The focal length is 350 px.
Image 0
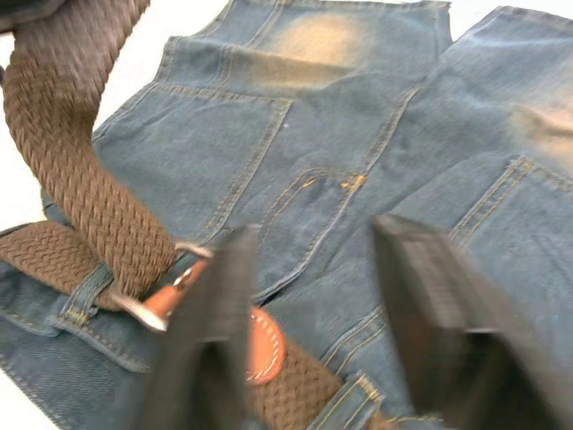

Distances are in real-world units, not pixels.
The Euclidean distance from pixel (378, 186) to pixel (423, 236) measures 15 cm.
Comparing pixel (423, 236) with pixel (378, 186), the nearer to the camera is pixel (423, 236).
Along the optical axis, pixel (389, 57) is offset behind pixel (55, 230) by 10 cm.
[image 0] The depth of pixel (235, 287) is 7 cm.
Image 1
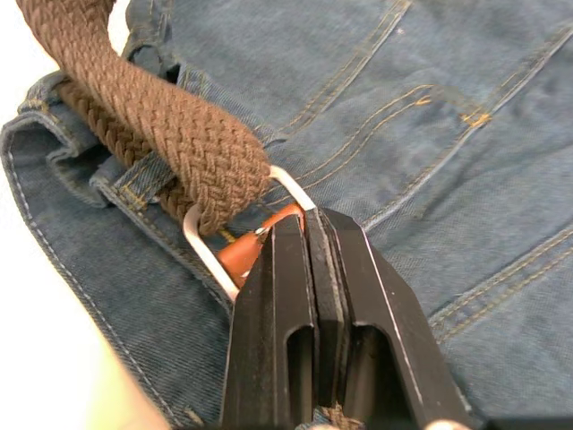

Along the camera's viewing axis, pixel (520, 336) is 13 cm out.
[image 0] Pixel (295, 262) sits 20 cm from the camera.
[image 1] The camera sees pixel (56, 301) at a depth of 14 cm.
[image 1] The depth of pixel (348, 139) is 17 cm.
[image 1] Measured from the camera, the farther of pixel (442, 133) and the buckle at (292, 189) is pixel (442, 133).
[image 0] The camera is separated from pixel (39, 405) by 17 cm.
